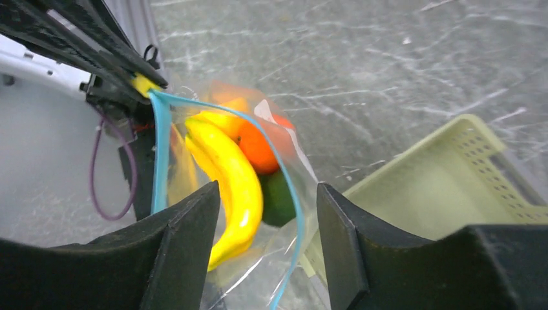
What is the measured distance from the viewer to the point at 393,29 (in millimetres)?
491

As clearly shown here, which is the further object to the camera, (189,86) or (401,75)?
(189,86)

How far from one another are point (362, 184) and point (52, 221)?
1.864ft

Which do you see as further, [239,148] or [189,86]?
[189,86]

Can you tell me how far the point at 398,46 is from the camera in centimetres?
48.3

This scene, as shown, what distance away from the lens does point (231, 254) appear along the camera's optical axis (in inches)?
10.85

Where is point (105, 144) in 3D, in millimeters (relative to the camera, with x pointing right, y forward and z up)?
(-334, 536, 18)

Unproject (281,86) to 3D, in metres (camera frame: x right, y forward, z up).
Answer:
(0.004, 0.504, 0.120)

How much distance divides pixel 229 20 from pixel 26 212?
54.4 centimetres

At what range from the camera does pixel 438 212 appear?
42.1 cm

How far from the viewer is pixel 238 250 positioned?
0.278 m

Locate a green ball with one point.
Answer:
(278, 197)

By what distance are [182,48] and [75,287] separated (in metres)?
0.581

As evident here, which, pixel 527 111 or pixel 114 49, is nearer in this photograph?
pixel 114 49

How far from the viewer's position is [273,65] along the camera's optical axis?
51.5 centimetres

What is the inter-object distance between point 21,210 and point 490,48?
0.900 meters

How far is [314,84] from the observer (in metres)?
0.494

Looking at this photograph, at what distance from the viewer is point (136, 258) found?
0.063 meters
